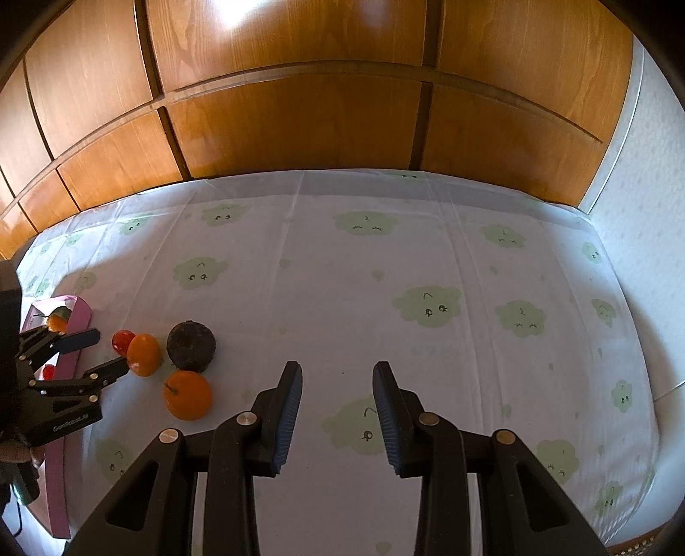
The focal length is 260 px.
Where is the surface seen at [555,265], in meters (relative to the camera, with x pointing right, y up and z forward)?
(0.296, 0.045, 0.264)

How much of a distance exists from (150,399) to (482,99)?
523 mm

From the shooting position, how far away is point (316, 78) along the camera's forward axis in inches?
9.85

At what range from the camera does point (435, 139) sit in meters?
0.315

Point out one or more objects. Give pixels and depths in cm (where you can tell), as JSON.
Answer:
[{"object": "dark fruit", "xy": [192, 345], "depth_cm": 18.6}, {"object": "white wall", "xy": [650, 213]}, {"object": "white tablecloth", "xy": [385, 265], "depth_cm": 25.8}]

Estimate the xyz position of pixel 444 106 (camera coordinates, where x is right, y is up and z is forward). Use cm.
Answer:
(14.7, 26.5, 26.9)

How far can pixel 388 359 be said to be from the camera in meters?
0.206

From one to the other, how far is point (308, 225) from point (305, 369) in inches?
6.46

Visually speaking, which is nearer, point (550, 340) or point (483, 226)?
point (550, 340)

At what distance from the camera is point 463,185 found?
1.118 ft

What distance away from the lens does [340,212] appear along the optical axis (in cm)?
30.1

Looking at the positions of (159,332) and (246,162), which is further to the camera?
(246,162)

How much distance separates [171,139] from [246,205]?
21.1 cm

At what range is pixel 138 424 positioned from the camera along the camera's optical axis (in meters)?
0.163

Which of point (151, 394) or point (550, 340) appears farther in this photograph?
point (550, 340)

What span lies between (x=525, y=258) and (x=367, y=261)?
209 millimetres

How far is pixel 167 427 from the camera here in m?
0.166

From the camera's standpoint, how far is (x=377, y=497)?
0.476ft
